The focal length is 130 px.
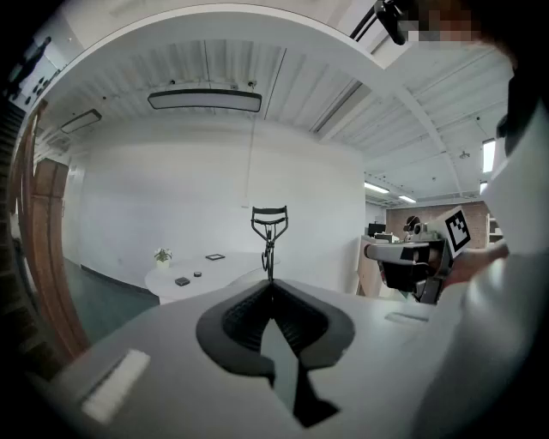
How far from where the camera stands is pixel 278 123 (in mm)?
1669

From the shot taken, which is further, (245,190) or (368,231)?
(368,231)

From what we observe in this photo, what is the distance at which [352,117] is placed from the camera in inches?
47.35

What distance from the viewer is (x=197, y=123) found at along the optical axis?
139.1cm

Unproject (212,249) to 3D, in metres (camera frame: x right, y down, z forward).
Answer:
(-0.709, 0.365, 1.413)

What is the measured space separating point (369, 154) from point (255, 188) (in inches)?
96.63

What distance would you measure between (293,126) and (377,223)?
6.161 metres

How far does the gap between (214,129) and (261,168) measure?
85.3cm

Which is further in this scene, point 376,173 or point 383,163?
point 376,173

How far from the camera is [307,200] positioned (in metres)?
1.720

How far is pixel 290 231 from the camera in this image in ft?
5.387

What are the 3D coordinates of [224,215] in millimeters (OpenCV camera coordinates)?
(-570, -28, 1462)

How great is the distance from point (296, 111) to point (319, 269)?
7.358 ft

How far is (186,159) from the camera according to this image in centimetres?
136.4

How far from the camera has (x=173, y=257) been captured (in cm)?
129.4

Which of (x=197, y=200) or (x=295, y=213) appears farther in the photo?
(x=295, y=213)

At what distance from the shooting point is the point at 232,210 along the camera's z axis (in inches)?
58.47

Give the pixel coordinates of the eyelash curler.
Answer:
(268, 229)
